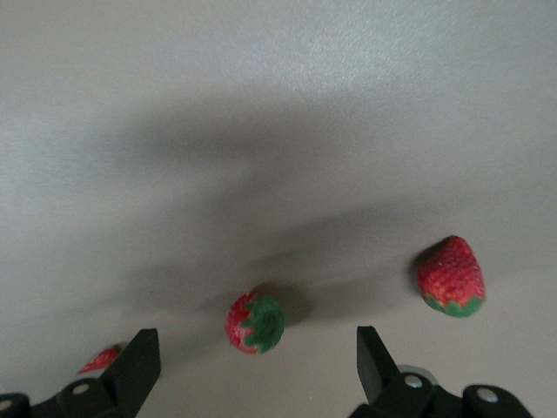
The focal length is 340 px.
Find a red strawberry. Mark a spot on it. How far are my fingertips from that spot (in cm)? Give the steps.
Where the fingertips would meet: at (258, 333), depth ~ 16.4 cm
Red strawberry: at (449, 276), depth ~ 16.1 cm
Forward = object depth - fingertip depth = 16.1 - 16.4 = -0.3 cm
Right of the fingertips ~ 9.2 cm
Down from the fingertips ~ -2.8 cm
Straight-line distance = sqrt(forward**2 + right**2 + down**2) = sqrt((-0.3)**2 + 9.2**2 + (-2.8)**2) = 9.6 cm
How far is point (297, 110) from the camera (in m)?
0.160
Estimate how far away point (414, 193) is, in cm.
17.1
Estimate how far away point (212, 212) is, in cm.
17.8
